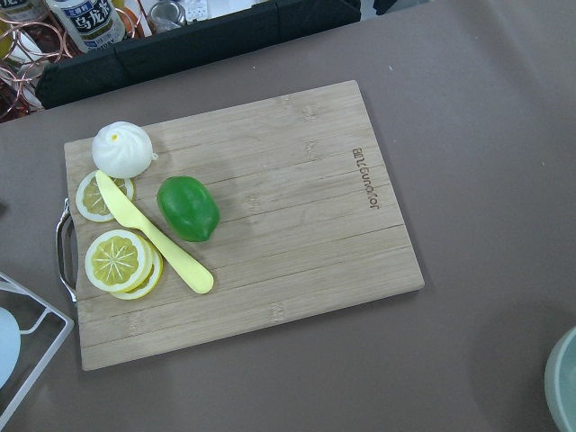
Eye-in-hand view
distance from camera to the spot at pixel <375, 55>? 504 millimeters.
How much more remote from the camera is the spot at pixel <94, 15> than the spot at pixel <507, 316>? 70 millimeters.
Does the camera see the spot at pixel <44, 143> at a greater distance than the spot at pixel <260, 346>? Yes.
Need depth of the spot at pixel <535, 143> from the camera. 463 millimeters.
The spot at pixel <546, 22> — depth? 514 millimeters.
I want to know how far the spot at pixel <546, 22> is from the spot at pixel <375, 55>. 219 millimeters.
